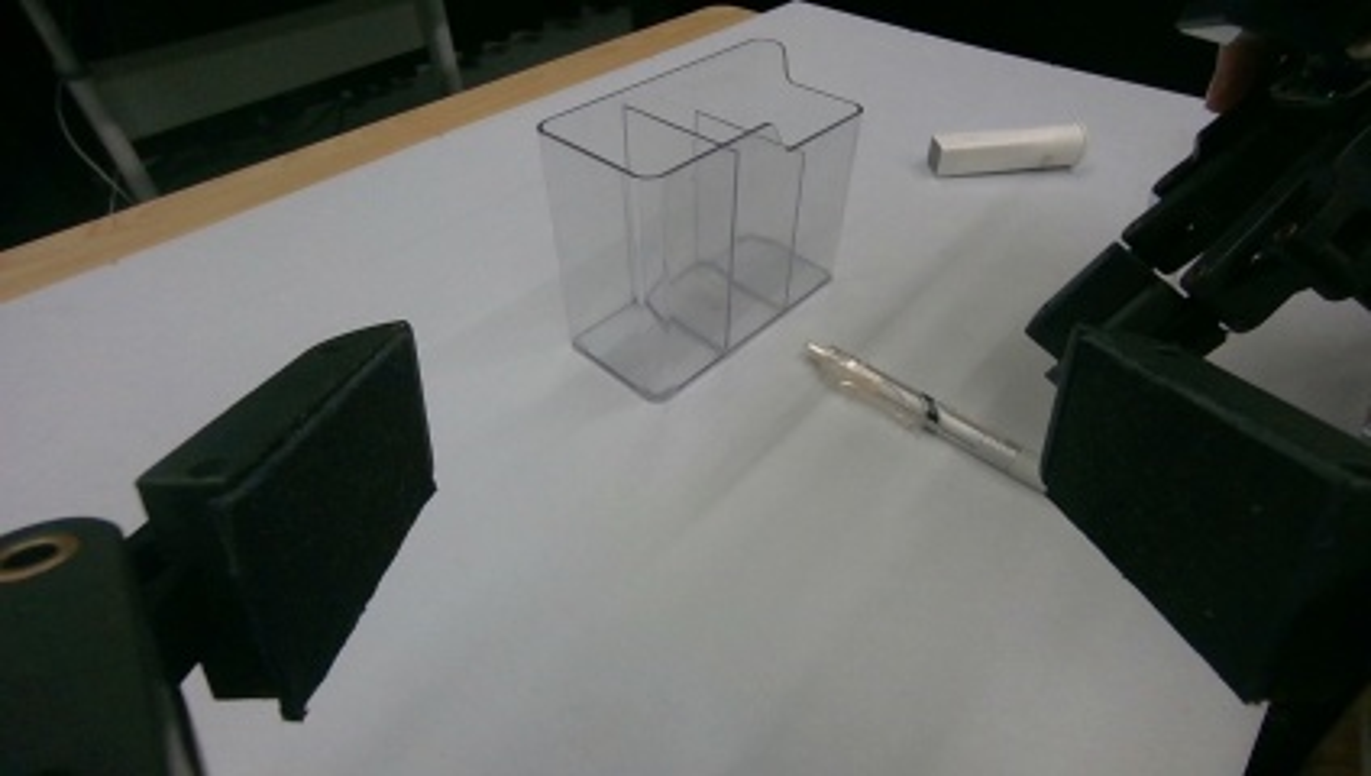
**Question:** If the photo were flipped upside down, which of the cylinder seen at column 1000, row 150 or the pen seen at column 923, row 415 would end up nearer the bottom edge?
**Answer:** the cylinder

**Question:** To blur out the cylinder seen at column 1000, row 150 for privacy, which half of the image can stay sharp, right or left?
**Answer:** left

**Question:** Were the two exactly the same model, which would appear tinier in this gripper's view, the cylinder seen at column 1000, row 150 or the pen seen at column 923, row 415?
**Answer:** the cylinder

